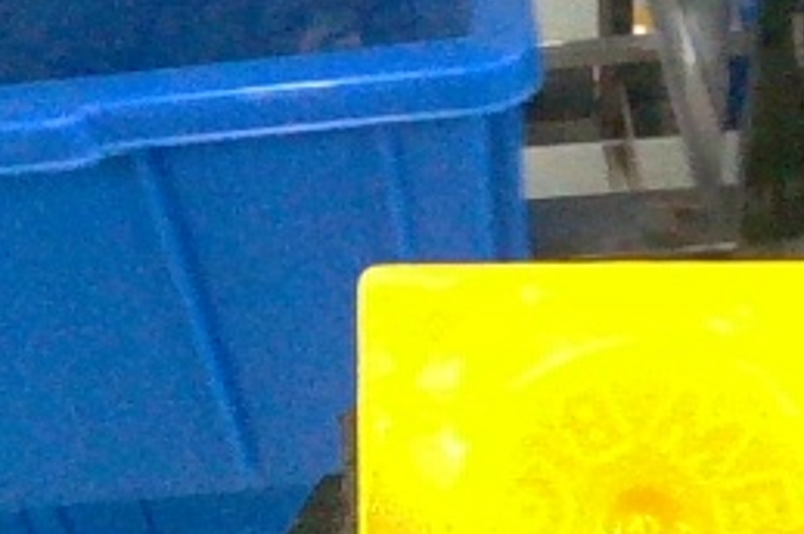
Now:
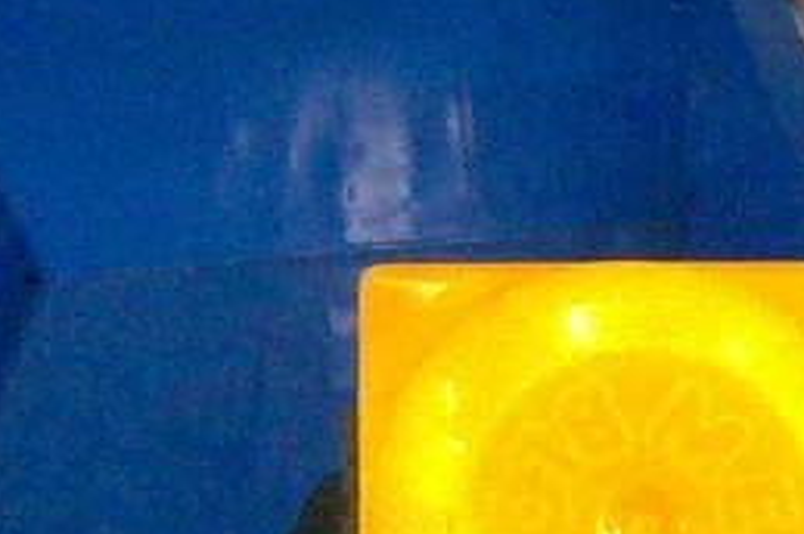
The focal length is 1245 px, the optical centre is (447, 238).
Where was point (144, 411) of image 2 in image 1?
[72, 46]
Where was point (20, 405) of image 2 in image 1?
out of view
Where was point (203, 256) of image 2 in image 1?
out of view
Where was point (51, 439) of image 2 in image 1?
[4, 64]
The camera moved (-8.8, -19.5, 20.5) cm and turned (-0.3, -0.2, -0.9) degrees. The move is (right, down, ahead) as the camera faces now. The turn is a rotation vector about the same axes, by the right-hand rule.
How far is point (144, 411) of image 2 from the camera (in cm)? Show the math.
In image 1: (72, 46)
Lens distortion: small
Without the rotation = (72, 46) rotated by (0.3, 0.2, 0.9) degrees = (80, 34)
Disparity in y = 34 - 411 = -377 px
Pixels from centre = 34 - 238 = -204 px
Depth = (focal length × move down - pixels from centre × move ahead) / disparity = (1245 × (-19.5) - (-204) × 20.5) / (-377) = (-24277.5 - (-4182)) / (-377) = -20095.5 / (-377) = 53.3 cm
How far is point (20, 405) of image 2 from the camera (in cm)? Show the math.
In image 1: out of view, so can't triangulate
Depth ≈ 53.9 cm
